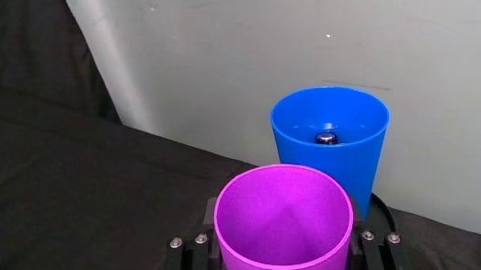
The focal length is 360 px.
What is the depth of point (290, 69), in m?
0.693
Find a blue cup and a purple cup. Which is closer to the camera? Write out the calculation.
Blue cup: at (346, 112), depth ≈ 23.8 cm
Purple cup: at (283, 216), depth ≈ 14.3 cm
Comparison: 14.3 < 23.8
Answer: purple cup
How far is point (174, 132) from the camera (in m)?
1.011
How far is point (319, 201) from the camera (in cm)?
13.4
